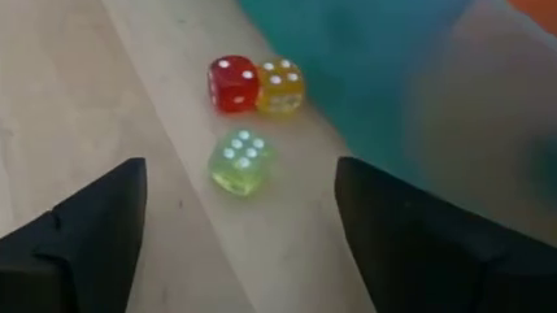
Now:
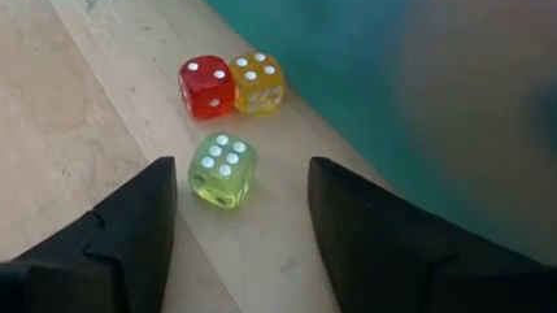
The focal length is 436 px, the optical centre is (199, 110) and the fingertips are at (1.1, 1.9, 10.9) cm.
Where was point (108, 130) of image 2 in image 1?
[138, 112]
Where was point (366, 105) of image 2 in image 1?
[377, 123]
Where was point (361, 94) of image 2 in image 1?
[374, 112]
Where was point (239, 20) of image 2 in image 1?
[270, 26]
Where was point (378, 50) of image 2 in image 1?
[393, 79]
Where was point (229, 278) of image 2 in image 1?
[235, 256]
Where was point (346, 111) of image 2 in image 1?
[358, 124]
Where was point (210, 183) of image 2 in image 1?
[228, 172]
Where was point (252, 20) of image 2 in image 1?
[282, 29]
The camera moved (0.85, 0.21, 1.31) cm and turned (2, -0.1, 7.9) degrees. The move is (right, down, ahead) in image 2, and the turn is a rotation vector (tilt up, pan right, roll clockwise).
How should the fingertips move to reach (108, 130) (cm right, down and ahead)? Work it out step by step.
Match in image 1: (138, 112)
Lens distortion: small
With the camera's turn undone = (138, 112) rotated by (-2, 0.1, -7.9) degrees = (141, 136)
Parallax in x = 141 - 108 = 33 px
Pixels from centre = 141 - 199 = -58 px
Depth = (focal length * move right - pixels from centre * move ahead) / parallax = (436 * 0.85 - (-58) * 1.31) / 33 = (370.6 - (-75.98)) / 33 = 446.58 / 33 = 13.5 cm
Right of the camera = (x - centre x) * depth / focal length = (108 - 199) * 13.5 / 436 = -2.8 cm
Down from the camera = (y - centre y) * depth / focal length = (130 - 110) * 13.5 / 436 = 0.6 cm
From the fingertips = (right, down, depth) - fingertips = (-2.8, 0.6, 13.5) - (1.1, 1.9, 10.9) = (-3.9, -1.3, 2.6) cm
Would closing now pinch that exact spot? no
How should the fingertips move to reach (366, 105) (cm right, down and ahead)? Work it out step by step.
Match in image 1: (377, 123)
Lens distortion: small
With the camera's turn undone = (377, 123) rotated by (-2, 0.1, -7.9) degrees = (379, 114)
Parallax in x = 379 - 366 = 13 px
Pixels from centre = 379 - 199 = 180 px
Depth = (focal length * move right - pixels from centre * move ahead) / parallax = (436 * 0.85 - 180 * 1.31) / 13 = (370.6 - 235.8) / 13 = 134.8 / 13 = 10.4 cm
Right of the camera = (x - centre x) * depth / focal length = (366 - 199) * 10.4 / 436 = 4.0 cm
Down from the camera = (y - centre y) * depth / focal length = (105 - 110) * 10.4 / 436 = -0.1 cm
From the fingertips = (right, down, depth) - fingertips = (4.0, -0.1, 10.4) - (1.1, 1.9, 10.9) = (2.9, -2.0, -0.5) cm
Would closing now pinch that exact spot? no
